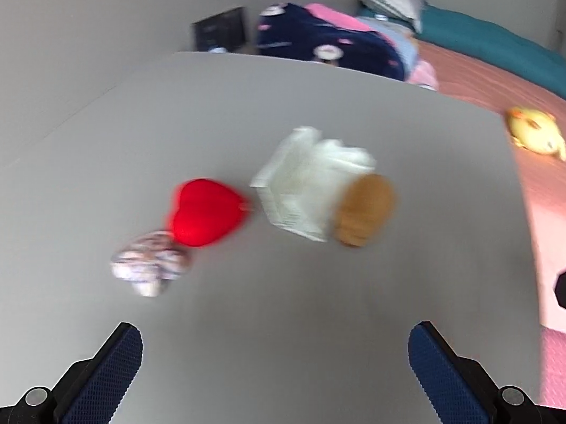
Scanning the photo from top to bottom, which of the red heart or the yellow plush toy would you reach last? the red heart
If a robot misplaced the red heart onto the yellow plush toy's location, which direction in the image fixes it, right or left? left
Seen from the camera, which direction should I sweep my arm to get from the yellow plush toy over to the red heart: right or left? left
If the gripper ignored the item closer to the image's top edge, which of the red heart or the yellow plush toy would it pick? the red heart
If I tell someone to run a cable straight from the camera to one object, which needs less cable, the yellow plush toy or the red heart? the red heart
